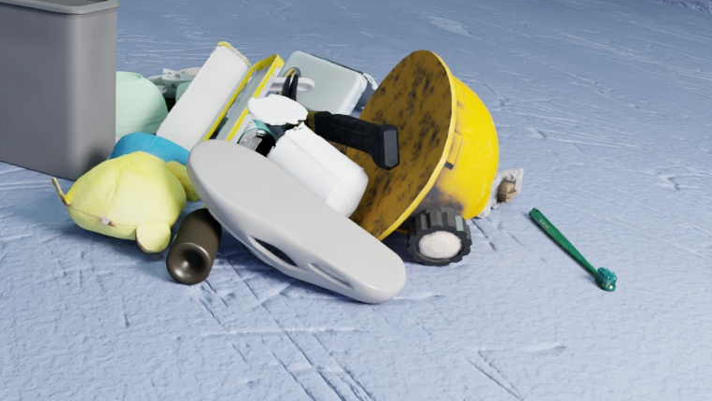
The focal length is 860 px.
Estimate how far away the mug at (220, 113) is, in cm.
130.9
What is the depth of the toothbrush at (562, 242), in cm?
96.4
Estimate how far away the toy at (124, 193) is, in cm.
97.4
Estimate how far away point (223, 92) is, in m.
1.173
